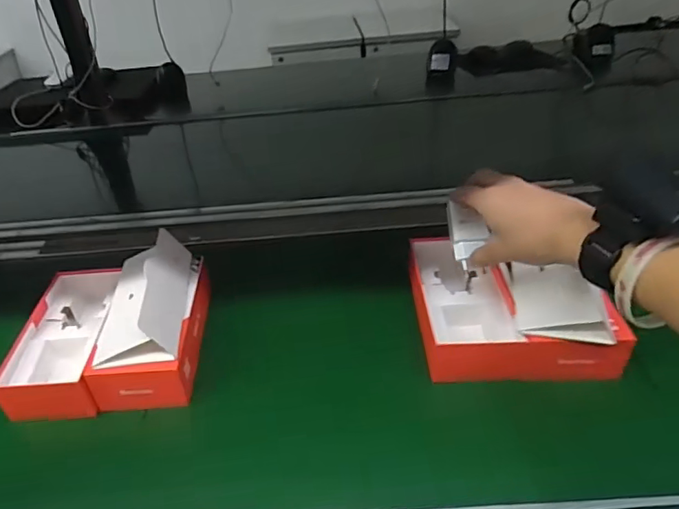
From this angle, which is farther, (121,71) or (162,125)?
(162,125)

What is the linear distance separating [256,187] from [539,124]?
2.067 ft

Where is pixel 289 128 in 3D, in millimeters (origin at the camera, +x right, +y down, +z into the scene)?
(-119, -299, 1210)

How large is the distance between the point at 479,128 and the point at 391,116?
7.68 inches

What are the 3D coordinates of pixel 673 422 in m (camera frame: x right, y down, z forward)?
(0.305, 0.155, 0.498)

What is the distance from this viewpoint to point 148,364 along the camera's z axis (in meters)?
0.477

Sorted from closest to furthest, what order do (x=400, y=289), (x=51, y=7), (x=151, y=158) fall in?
(x=400, y=289)
(x=51, y=7)
(x=151, y=158)

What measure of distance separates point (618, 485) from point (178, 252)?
50.2 cm

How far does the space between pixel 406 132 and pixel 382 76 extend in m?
0.142

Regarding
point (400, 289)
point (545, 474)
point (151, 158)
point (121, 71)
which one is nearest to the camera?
point (545, 474)

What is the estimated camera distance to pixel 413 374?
1.887 feet

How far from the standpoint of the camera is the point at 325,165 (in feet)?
4.045

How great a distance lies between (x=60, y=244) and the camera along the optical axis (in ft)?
2.448

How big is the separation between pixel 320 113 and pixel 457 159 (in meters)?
0.335

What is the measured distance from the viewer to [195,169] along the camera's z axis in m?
1.383

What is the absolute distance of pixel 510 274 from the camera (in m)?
0.563

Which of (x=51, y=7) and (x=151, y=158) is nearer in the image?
(x=51, y=7)

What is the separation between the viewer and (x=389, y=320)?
2.028 ft

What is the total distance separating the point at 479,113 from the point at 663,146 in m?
0.382

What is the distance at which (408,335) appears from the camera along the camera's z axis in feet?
1.966

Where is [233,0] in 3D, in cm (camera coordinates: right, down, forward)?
(-22.8, -54.5, 108.5)

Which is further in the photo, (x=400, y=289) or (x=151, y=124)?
(x=151, y=124)

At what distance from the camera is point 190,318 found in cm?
53.3
